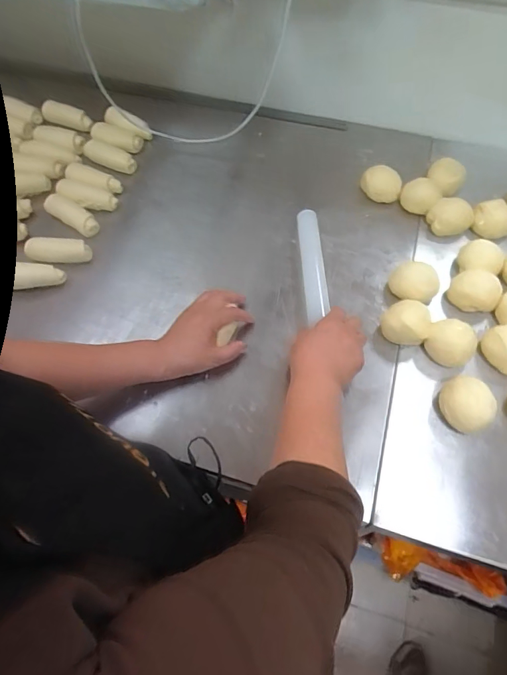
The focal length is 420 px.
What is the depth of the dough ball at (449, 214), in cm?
65.6
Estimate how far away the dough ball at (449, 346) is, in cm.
54.5
